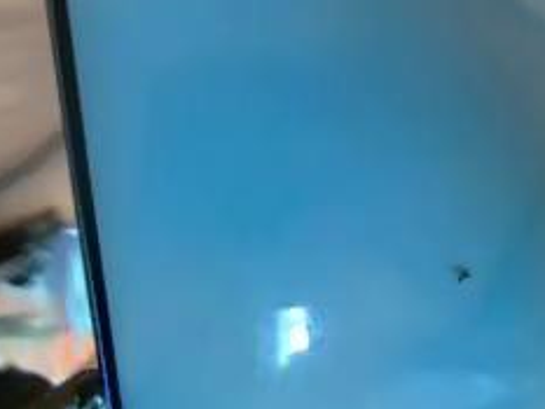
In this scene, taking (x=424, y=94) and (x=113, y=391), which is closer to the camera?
(x=424, y=94)

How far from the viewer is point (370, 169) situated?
0.256ft

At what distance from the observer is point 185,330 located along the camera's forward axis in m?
0.091

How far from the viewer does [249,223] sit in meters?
0.084

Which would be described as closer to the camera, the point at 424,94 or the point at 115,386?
the point at 424,94

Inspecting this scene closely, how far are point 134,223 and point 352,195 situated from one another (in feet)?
0.079

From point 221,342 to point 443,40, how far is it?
0.043 metres

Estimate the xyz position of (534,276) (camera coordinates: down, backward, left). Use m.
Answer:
(0.008, -0.078, -0.028)

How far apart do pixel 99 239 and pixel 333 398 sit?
32 mm

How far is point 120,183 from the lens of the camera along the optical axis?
0.280 feet

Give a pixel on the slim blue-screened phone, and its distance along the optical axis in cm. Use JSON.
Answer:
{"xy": [440, 188], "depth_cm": 7.7}

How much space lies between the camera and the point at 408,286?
8.2cm

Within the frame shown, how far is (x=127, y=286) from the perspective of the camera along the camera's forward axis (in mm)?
90

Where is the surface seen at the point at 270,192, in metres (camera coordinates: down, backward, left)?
(-0.001, -0.082, 0.000)

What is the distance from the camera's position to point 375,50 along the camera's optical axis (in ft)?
0.239

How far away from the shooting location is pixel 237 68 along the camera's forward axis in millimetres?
77

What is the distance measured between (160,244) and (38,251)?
64.3 centimetres
